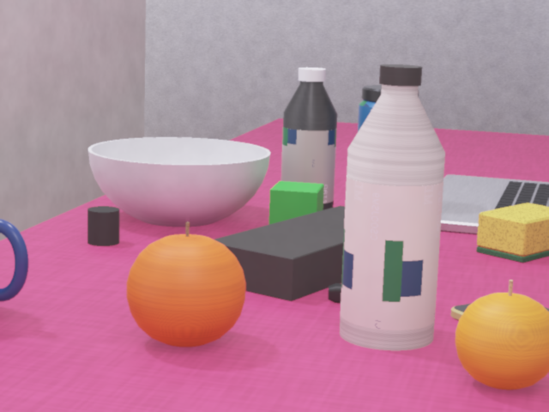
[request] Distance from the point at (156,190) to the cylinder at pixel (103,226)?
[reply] 2.9 inches
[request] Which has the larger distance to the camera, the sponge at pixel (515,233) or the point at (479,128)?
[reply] the point at (479,128)
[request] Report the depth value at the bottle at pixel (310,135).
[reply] 48.8 inches
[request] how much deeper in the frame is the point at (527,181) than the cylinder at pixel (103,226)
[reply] 15.0 inches
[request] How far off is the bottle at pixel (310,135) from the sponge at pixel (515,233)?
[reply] 10.5 inches
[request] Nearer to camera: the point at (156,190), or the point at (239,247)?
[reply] the point at (239,247)
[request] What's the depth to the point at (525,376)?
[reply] 28.1 inches
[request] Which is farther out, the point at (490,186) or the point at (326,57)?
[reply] the point at (326,57)
